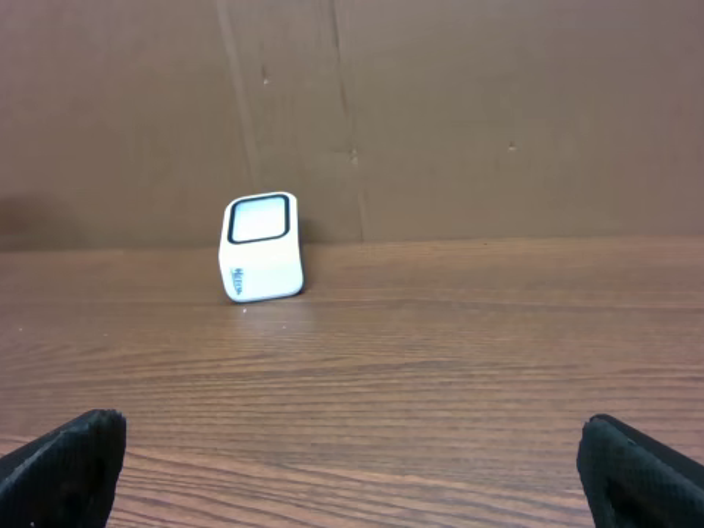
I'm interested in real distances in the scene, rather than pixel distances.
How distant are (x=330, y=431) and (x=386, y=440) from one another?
0.139ft

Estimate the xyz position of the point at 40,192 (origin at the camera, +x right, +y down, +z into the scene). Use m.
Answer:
(-0.508, -0.116, 0.771)

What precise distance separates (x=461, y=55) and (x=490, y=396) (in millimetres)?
370

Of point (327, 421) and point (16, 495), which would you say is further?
point (327, 421)

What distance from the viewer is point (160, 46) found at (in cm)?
60.6

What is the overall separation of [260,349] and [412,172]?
29.3 centimetres

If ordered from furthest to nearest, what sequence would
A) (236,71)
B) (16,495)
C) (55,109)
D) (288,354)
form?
1. (55,109)
2. (236,71)
3. (288,354)
4. (16,495)

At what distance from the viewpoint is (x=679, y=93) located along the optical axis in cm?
48.5

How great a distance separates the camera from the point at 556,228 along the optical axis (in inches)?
22.89

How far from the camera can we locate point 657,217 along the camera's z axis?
54.6 centimetres

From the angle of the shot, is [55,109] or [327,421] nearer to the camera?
[327,421]

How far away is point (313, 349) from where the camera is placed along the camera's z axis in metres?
0.441

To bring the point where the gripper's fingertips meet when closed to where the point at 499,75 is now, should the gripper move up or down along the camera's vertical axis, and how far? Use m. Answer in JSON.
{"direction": "up", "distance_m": 0.243}

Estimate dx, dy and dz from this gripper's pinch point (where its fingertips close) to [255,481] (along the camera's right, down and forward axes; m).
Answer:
(-0.064, 0.110, 0.219)

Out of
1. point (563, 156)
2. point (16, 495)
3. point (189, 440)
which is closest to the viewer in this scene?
point (16, 495)

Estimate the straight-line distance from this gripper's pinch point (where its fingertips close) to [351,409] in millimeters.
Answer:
280

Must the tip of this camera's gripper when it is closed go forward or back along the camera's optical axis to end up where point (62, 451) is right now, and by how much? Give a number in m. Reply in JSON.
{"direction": "back", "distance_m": 0.018}

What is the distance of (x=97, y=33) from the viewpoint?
61.9 centimetres

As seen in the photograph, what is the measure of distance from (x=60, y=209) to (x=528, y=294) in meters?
0.728

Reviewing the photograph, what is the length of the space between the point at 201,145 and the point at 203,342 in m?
0.306

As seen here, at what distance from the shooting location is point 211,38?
584 mm

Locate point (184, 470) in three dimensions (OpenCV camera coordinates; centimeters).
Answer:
(-11.7, 14.4, 33.2)

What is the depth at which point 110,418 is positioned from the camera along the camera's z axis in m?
0.093

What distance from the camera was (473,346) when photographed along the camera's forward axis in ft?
1.358

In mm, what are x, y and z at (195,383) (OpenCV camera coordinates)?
(-137, 105, 418)

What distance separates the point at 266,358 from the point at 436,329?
16.0cm

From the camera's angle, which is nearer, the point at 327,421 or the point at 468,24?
the point at 327,421
